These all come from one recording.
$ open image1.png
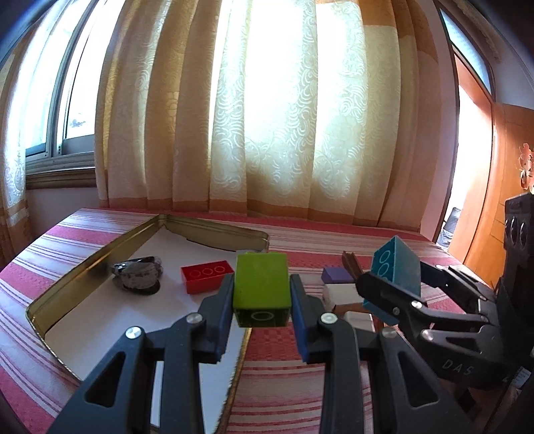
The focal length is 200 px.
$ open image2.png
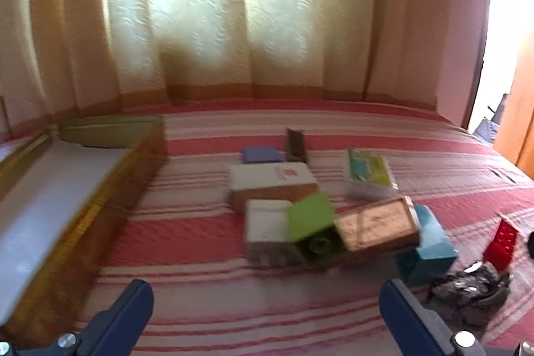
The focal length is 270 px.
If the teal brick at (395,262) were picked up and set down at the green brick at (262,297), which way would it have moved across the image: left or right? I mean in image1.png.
left

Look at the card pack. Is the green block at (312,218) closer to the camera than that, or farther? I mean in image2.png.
closer

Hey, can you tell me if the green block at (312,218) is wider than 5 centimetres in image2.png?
No.

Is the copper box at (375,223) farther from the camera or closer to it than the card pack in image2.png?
closer

